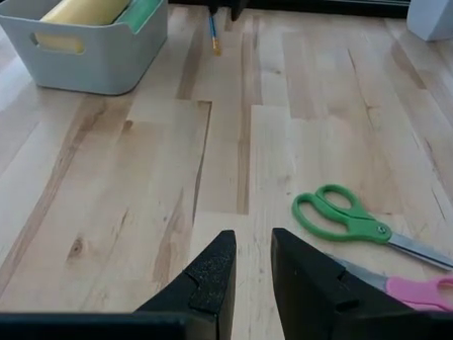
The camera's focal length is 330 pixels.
Would cropping away the left half of this picture keep the scissors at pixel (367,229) in view?
Yes.
Suppose someone nudged the scissors closer to the gripper. In the camera's view, would it shift right or left?
Left.
With the least rotation, the arm should get the grey bin at pixel (104,71) off the edge of the image. Should the camera yaw right or left?
Right.
If the camera were level and pointing due north, would the grey bin at pixel (104,71) be toward the west or east?
West.
